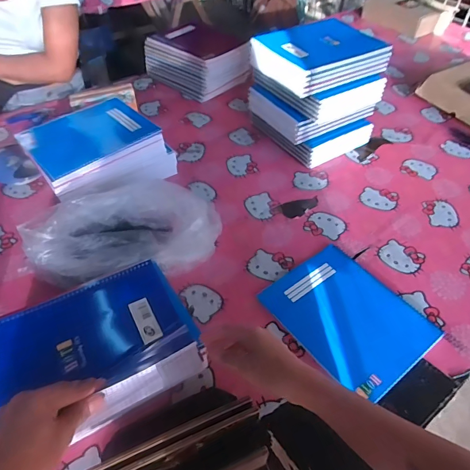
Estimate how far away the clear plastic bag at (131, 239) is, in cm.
73.2
